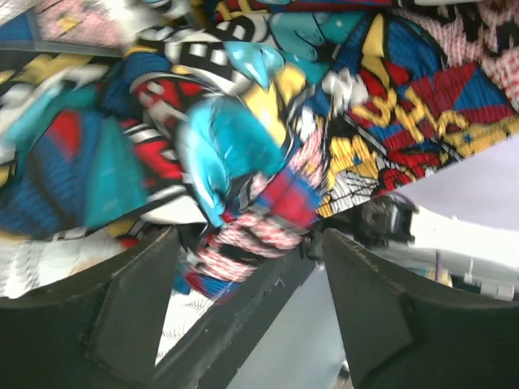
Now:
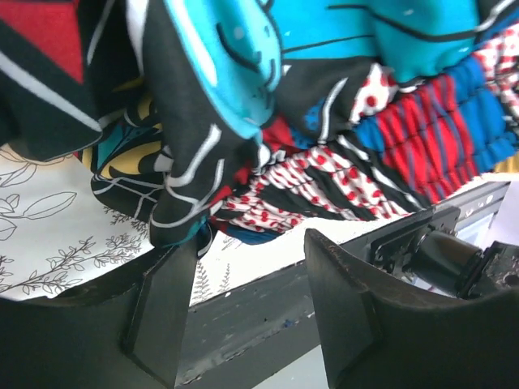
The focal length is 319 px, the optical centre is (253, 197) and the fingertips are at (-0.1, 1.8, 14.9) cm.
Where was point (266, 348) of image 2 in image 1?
[258, 313]
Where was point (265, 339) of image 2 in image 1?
[256, 307]
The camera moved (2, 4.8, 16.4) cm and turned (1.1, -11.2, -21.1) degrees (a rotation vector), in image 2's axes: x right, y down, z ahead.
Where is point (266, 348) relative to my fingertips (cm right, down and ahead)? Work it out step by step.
In image 1: (258, 313)
Lens distortion: small
Without the rotation = (258, 313) rotated by (-1.1, 11.2, 21.1) degrees = (276, 326)
Shift in y = 326 − 348 = -22 px
Pixels from centre = 326 − 197 = 129 px
Depth = (focal length × move down − pixels from centre × move ahead) ÷ shift = (319 × 4.8 − 129 × 16.4) ÷ (-22) = (1531.2 − 2115.6) ÷ (-22) = -584.4 ÷ (-22) = 26.6 cm
Right of the camera = (x − centre x) × depth ÷ focal length = (266 − 253) × 26.6 ÷ 319 = 1.1 cm
Down from the camera = (y − centre y) × depth ÷ focal length = (348 − 197) × 26.6 ÷ 319 = 12.6 cm
From the fingertips = (right, down, depth) − fingertips = (1.1, 12.6, 26.6) − (-0.1, 1.8, 14.9) = (1.2, 10.8, 11.7) cm
Between the fingers? no
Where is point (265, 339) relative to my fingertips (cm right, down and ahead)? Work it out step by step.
In image 1: (256, 307)
Lens distortion: small
Without the rotation = (256, 307) rotated by (-1.1, 11.2, 21.1) degrees = (276, 320)
Shift in y = 320 − 339 = -19 px
Pixels from centre = 320 − 197 = 123 px
Depth = (focal length × move down − pixels from centre × move ahead) ÷ shift = (319 × 4.8 − 123 × 16.4) ÷ (-19) = (1531.2 − 2017.2) ÷ (-19) = -486 ÷ (-19) = 25.6 cm
Right of the camera = (x − centre x) × depth ÷ focal length = (265 − 253) × 25.6 ÷ 319 = 1.0 cm
Down from the camera = (y − centre y) × depth ÷ focal length = (339 − 197) × 25.6 ÷ 319 = 11.4 cm
From the fingertips = (right, down, depth) − fingertips = (1.0, 11.4, 25.6) − (-0.1, 1.8, 14.9) = (1.1, 9.6, 10.7) cm
Between the fingers? no
